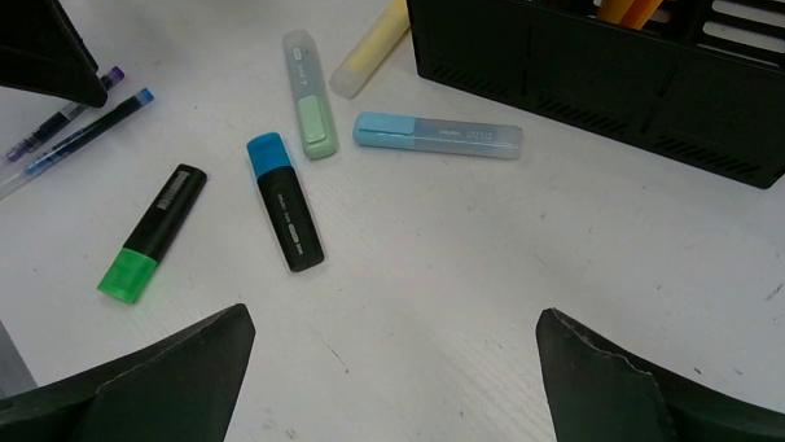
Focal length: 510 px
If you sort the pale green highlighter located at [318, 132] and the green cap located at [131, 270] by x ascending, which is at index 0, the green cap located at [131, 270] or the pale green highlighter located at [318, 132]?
the green cap
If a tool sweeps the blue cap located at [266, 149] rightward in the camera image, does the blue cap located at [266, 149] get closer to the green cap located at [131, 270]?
no
